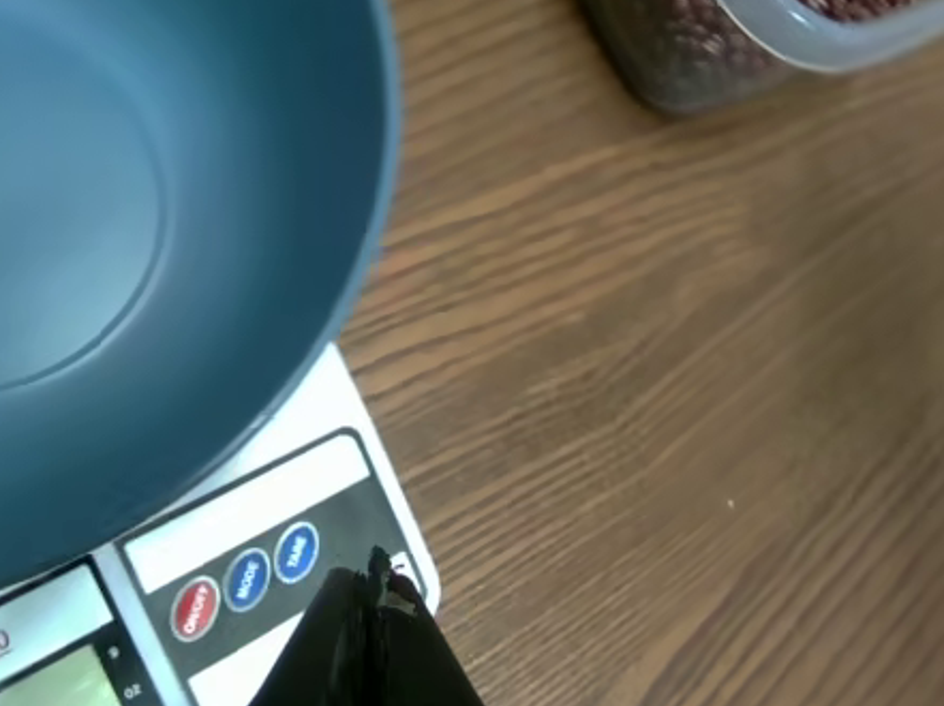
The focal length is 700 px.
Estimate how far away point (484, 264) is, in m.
0.24
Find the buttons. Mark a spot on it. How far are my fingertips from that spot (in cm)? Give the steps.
Where the fingertips would meet: at (369, 604), depth ≈ 9.5 cm
Buttons: at (247, 578), depth ≈ 17.9 cm
Forward = object depth − fingertip depth = 17.9 − 9.5 = 8.4 cm
Right of the fingertips ≈ -3.2 cm
Down from the fingertips ≈ 2.3 cm
Total distance = √(forward² + right² + down²) = √(8.4² + (-3.2)² + 2.3²) = 9.3 cm
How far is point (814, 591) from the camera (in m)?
0.26
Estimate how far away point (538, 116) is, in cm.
26.5
